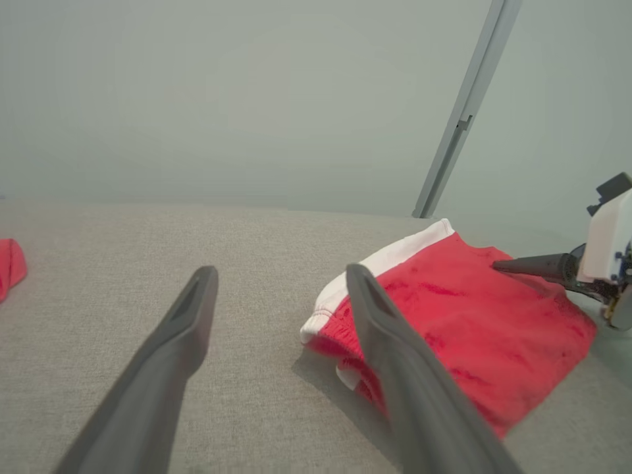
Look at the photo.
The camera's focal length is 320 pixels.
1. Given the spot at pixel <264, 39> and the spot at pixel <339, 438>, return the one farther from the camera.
The spot at pixel <264, 39>.
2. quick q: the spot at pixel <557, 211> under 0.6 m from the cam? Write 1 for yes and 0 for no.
0
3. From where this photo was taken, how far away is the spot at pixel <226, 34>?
Around 0.549 m.
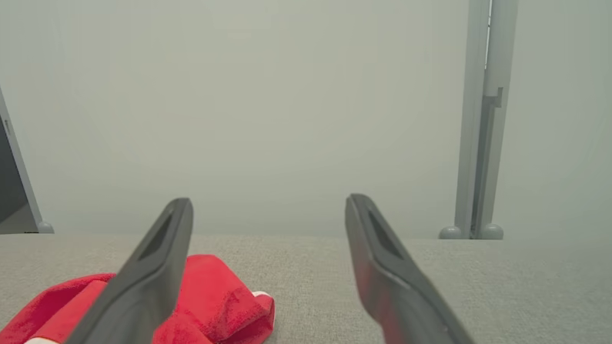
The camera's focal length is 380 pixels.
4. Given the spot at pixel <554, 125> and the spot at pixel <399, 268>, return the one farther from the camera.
The spot at pixel <554, 125>.
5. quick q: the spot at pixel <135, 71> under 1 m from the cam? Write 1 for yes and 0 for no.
1
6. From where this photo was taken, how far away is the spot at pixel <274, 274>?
Around 0.393 m.
